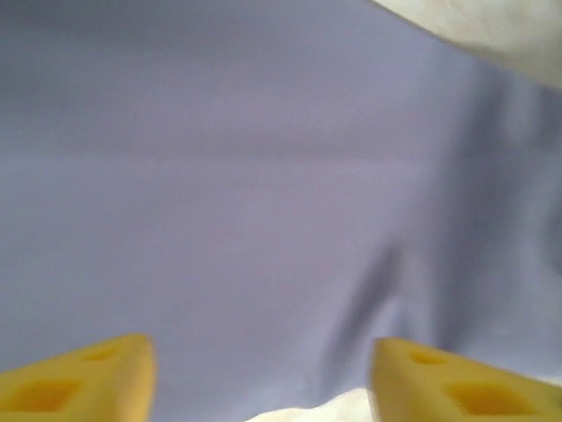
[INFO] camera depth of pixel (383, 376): 9 centimeters
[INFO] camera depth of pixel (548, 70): 32 centimeters
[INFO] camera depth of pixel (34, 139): 16 centimeters
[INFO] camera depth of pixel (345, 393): 26 centimeters
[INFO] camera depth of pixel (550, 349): 24 centimeters
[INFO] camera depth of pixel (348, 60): 23 centimeters
